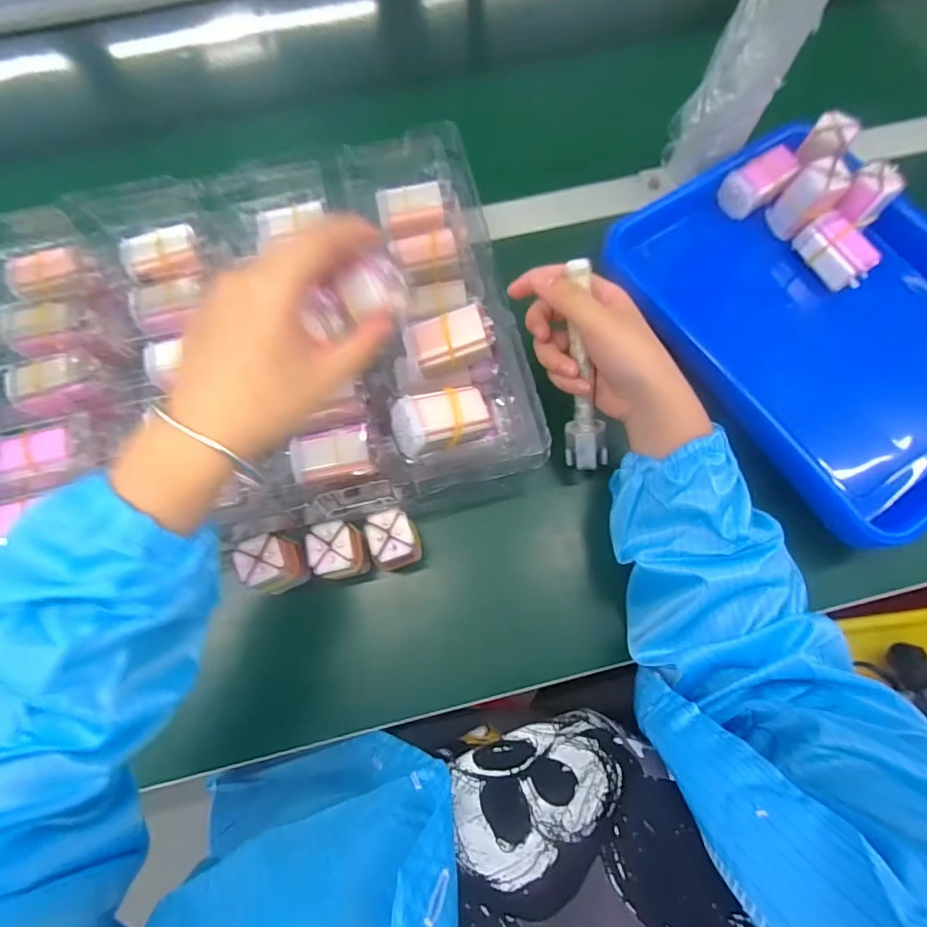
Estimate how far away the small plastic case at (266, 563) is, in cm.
36.1
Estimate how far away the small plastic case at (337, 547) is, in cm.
35.9
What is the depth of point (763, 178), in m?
0.425
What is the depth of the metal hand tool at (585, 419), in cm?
36.2
